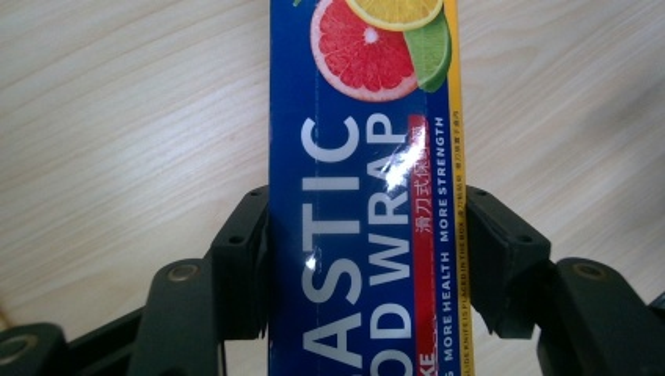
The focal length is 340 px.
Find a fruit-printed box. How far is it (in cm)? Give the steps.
Location: (370, 314)
Edges: (270, 188), (463, 188)
Span in pixels = 463 − 270 = 193 px
Physical span ≈ 5.0 cm
Depth = focal length × physical span ÷ span in pixels = 340 × 5.0 ÷ 193 = 8.8 cm
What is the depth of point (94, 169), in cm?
19.1
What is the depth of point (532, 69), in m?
0.254
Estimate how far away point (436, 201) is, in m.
0.087
